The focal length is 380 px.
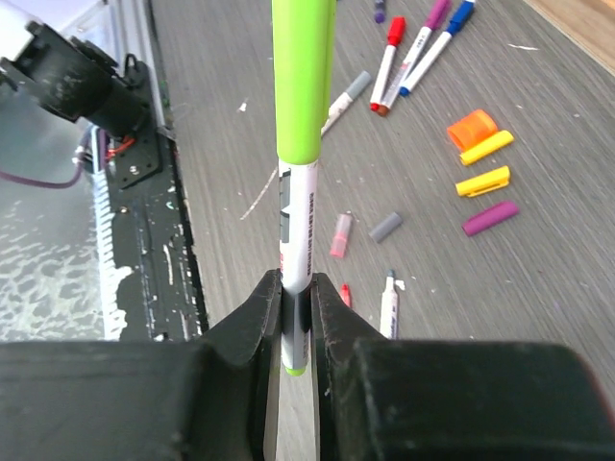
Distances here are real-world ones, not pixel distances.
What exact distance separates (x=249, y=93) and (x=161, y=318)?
0.911 ft

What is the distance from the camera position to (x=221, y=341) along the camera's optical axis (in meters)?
0.08

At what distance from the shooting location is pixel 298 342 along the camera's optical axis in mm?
128

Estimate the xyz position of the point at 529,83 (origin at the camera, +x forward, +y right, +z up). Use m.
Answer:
(0.324, 0.197, 0.132)

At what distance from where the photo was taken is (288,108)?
85 millimetres

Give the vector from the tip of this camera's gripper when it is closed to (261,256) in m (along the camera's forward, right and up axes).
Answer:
(0.229, -0.038, -0.004)

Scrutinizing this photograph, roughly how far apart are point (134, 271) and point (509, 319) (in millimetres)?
385

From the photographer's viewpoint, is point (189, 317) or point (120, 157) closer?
point (189, 317)

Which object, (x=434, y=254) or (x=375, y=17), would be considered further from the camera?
(x=375, y=17)

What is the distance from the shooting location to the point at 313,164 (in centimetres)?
9.6

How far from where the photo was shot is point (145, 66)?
21.14 inches

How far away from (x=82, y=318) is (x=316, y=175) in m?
0.46

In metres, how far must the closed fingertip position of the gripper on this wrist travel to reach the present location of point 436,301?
0.19

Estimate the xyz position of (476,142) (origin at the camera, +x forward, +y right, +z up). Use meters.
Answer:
(0.318, 0.147, 0.078)

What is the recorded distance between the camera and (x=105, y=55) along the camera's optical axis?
44.0 centimetres

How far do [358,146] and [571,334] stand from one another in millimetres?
233

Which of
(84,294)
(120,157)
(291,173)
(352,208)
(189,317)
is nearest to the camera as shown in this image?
(291,173)

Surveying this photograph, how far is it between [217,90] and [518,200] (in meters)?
0.36

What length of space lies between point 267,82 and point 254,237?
0.19 metres

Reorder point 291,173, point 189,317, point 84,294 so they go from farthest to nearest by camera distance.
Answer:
point 84,294, point 189,317, point 291,173

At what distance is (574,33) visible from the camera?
31.4cm

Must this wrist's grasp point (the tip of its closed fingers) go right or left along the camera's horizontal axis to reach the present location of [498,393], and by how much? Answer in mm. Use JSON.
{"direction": "right", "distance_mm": 19}

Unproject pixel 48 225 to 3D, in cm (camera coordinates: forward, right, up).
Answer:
(52.7, -35.8, 1.4)

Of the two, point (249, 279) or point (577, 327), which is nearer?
point (577, 327)

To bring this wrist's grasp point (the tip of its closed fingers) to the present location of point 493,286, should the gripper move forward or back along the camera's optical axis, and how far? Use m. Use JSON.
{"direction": "forward", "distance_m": 0.141}

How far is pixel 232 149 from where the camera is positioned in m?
0.44

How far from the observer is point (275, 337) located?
0.297 feet
